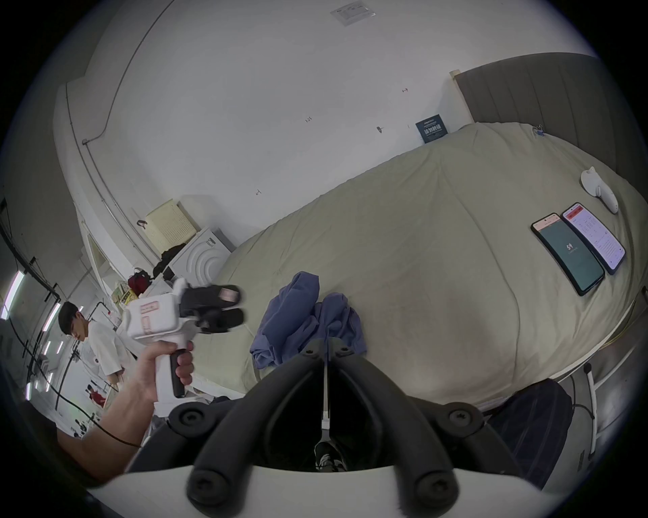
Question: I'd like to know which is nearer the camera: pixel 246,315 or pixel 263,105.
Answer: Pixel 246,315.

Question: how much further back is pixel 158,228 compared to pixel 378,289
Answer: Around 91.5cm.

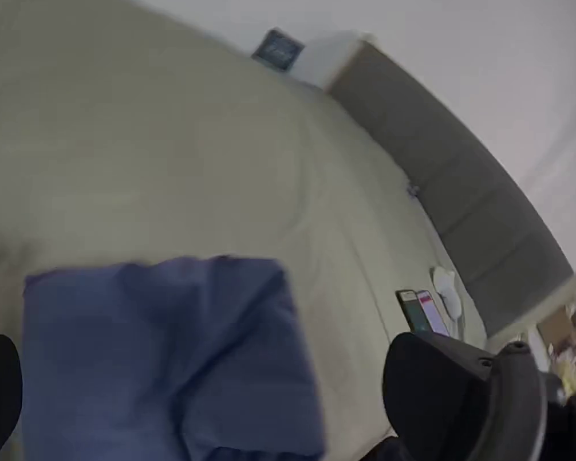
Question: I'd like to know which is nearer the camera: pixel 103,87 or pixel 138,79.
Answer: Pixel 103,87.

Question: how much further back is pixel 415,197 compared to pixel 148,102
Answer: Around 64.9cm.

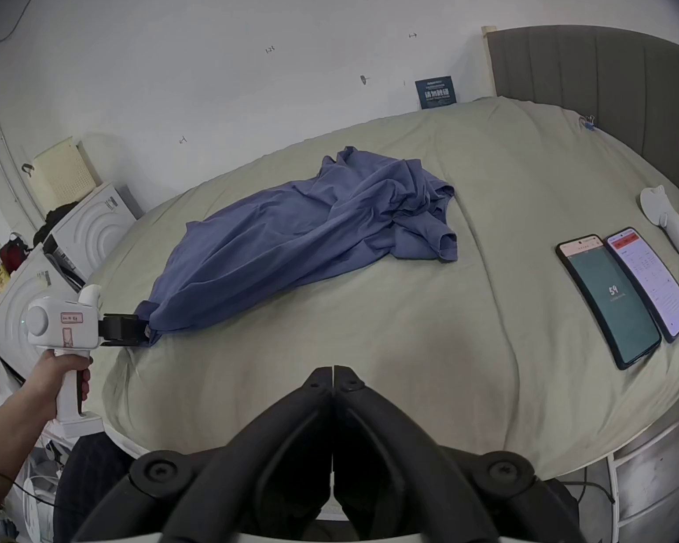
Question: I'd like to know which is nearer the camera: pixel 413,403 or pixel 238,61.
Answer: Pixel 413,403.

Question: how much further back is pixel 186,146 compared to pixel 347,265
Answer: Around 77.0cm.

